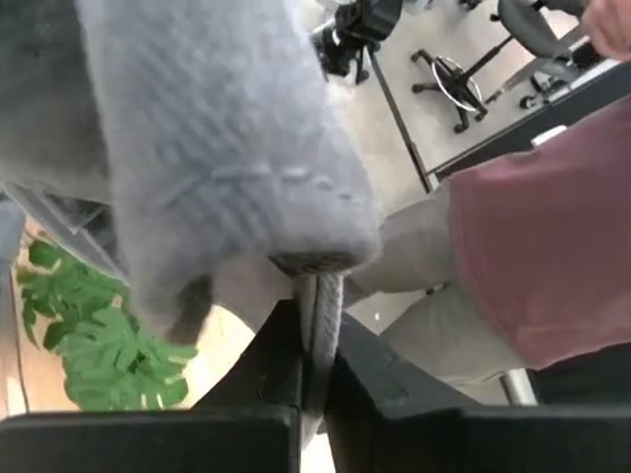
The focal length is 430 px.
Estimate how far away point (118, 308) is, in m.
0.36
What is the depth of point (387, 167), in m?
2.38
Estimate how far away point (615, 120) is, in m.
0.70
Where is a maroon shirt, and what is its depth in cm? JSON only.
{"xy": [565, 208], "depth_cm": 73.8}
